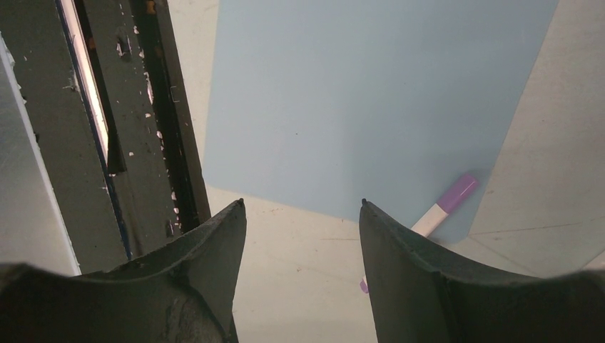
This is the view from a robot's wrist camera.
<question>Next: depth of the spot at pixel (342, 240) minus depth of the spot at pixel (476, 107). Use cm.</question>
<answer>4.3 cm</answer>
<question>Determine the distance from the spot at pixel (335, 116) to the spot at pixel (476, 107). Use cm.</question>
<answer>9.8 cm</answer>
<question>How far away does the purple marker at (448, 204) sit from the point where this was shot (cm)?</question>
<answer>23.1 cm</answer>
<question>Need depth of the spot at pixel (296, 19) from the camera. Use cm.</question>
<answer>21.6 cm</answer>
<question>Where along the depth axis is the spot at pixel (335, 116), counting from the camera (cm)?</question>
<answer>23.0 cm</answer>
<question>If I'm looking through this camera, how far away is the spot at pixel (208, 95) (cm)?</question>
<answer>24.0 cm</answer>
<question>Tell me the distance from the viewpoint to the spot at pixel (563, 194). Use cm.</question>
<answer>21.9 cm</answer>
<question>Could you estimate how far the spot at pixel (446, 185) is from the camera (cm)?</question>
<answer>23.0 cm</answer>
